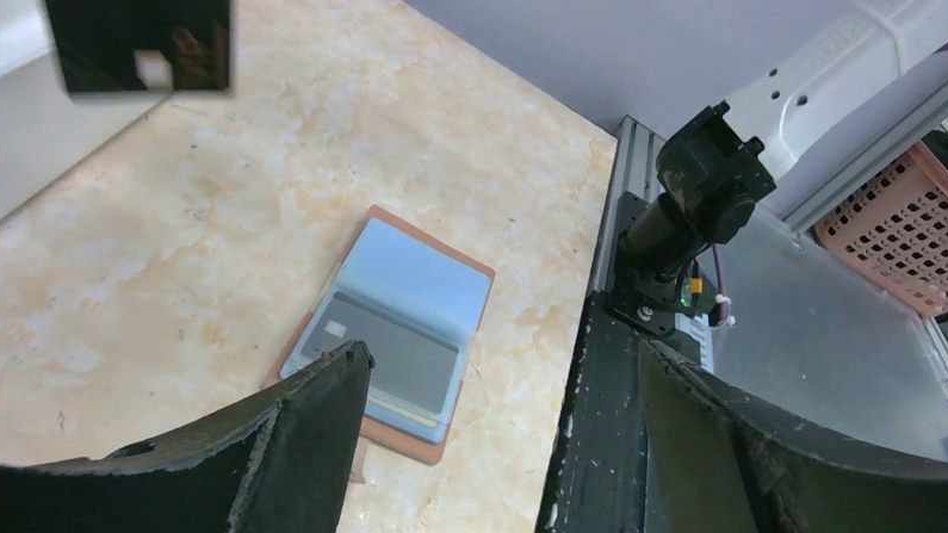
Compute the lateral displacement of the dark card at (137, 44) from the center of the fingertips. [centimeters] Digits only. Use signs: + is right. -12.2
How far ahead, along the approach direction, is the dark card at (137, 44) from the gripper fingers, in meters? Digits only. 0.089
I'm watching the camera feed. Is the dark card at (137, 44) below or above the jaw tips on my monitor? above
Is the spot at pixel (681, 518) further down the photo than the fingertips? yes
